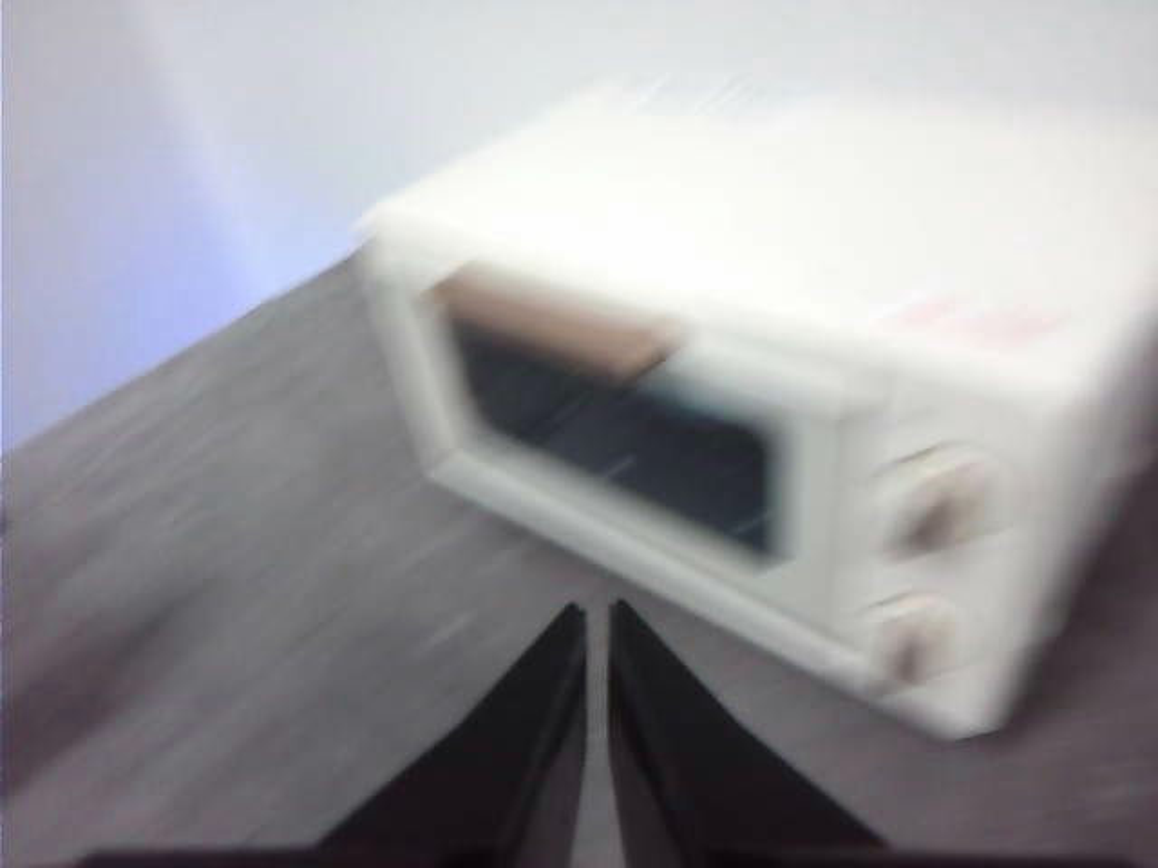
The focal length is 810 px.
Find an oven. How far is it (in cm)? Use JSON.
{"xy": [762, 387], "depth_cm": 30.4}
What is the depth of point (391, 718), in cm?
43.1
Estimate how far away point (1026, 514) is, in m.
0.266
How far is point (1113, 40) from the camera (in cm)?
49.9
